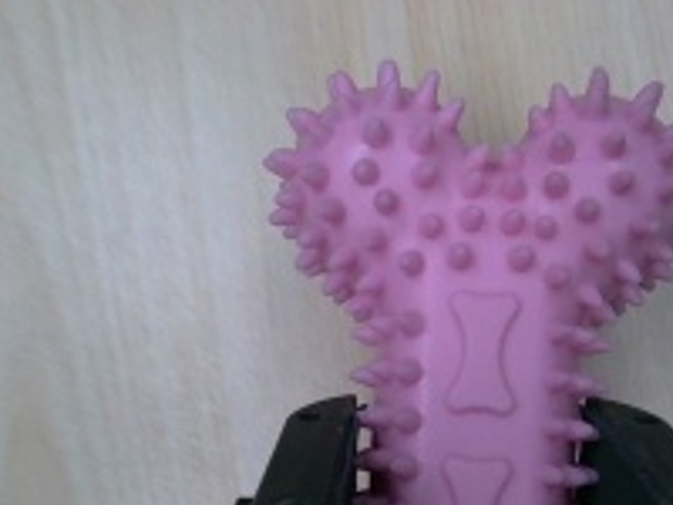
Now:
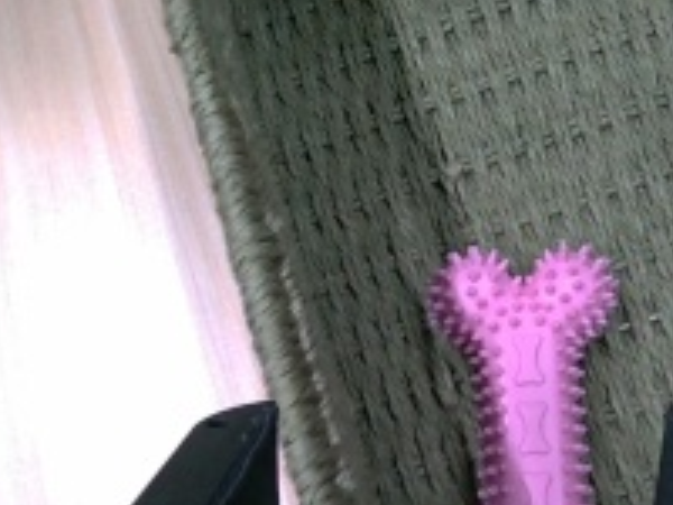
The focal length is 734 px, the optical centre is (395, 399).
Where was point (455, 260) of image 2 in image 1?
moved
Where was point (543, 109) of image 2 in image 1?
out of view
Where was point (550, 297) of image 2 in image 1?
moved
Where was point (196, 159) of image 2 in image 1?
out of view
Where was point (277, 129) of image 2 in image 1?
out of view
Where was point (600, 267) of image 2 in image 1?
moved
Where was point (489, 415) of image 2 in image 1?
moved
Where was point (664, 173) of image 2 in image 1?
out of view
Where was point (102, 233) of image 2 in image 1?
out of view
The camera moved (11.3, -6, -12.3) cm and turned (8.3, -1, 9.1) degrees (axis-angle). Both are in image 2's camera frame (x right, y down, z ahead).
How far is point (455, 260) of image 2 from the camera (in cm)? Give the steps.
Match in image 1: it moved, so can't triangulate
Depth by eye ≈ 22.7 cm
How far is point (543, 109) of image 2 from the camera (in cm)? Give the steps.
Match in image 1: out of view, so can't triangulate
Depth by eye ≈ 26.2 cm
